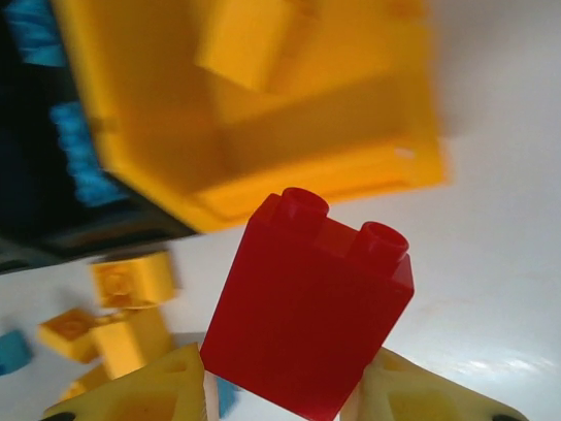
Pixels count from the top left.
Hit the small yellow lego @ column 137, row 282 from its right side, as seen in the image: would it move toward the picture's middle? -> no
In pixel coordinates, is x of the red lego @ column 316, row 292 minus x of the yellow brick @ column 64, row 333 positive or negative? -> positive
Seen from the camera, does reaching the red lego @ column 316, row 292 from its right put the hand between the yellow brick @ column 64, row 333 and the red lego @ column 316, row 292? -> no
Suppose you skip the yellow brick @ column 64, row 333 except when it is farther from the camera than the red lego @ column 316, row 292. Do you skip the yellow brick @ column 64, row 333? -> no
